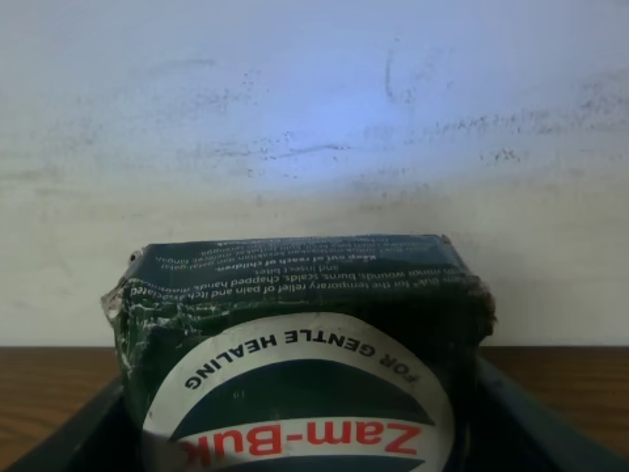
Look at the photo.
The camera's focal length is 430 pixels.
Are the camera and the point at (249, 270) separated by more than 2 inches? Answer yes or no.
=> yes
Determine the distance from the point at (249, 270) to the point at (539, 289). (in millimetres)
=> 184 millimetres
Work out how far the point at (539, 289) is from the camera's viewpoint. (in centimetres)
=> 21.1 centimetres
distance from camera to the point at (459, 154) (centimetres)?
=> 16.8 centimetres
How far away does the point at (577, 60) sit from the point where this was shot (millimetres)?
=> 145 millimetres
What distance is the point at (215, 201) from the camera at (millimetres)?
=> 195 millimetres
